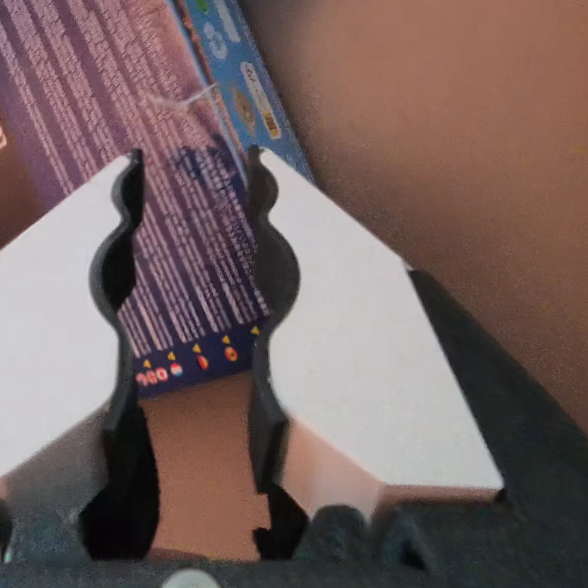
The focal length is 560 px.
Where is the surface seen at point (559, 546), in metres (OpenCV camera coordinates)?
(0.025, 0.024, 0.067)

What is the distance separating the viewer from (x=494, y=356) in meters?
0.086

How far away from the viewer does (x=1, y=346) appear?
7.5 centimetres

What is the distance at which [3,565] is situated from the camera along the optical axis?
0.171 ft

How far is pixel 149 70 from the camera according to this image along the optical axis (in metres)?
0.148

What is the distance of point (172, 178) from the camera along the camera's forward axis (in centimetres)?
15.7

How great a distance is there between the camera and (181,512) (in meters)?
0.268

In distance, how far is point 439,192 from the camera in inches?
7.75

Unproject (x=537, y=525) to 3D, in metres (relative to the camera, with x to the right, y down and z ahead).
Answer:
(0.024, 0.023, 0.068)

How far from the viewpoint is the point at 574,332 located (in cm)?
20.0

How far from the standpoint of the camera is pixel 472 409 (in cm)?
7.9
